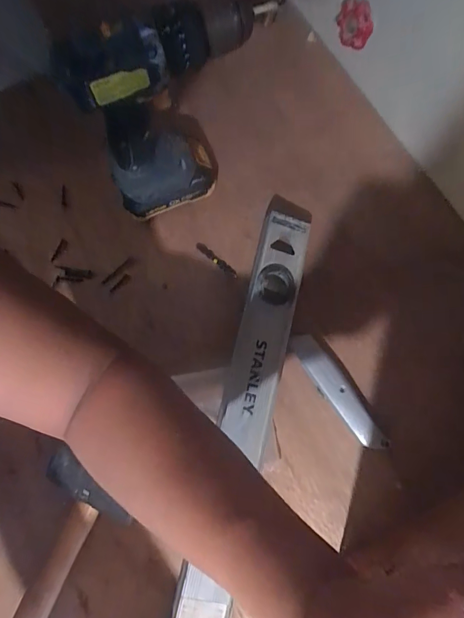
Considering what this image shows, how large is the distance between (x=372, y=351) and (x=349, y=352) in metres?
0.027

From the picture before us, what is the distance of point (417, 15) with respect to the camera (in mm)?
553

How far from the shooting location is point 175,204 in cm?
48.4

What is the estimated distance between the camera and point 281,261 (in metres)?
0.457

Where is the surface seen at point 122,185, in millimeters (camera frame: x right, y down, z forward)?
(-128, -144, 456)

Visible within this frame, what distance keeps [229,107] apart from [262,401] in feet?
1.489

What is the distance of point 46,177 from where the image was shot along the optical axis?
0.493 m

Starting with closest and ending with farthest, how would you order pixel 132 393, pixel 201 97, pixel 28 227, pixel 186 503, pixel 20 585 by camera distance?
pixel 186 503
pixel 132 393
pixel 20 585
pixel 28 227
pixel 201 97

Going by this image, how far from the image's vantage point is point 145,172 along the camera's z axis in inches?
17.21

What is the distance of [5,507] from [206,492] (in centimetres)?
32.1

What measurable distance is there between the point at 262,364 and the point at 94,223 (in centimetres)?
27.3

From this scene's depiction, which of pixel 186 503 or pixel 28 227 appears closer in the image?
pixel 186 503

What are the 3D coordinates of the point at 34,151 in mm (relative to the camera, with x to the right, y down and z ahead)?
(-251, -202, 497)

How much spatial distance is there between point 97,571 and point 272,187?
48.0cm

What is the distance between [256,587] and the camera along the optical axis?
20.2 centimetres

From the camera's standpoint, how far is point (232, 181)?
0.525m

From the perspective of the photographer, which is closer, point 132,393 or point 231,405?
point 132,393

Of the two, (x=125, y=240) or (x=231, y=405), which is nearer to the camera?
(x=231, y=405)

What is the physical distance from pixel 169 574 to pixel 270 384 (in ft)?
0.717

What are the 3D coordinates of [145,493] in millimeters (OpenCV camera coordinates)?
(-57, 121, 262)

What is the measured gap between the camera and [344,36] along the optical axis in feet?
1.503

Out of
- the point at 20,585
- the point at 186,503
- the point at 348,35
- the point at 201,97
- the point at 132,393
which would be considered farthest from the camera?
the point at 201,97

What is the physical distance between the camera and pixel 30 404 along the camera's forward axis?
0.951 feet
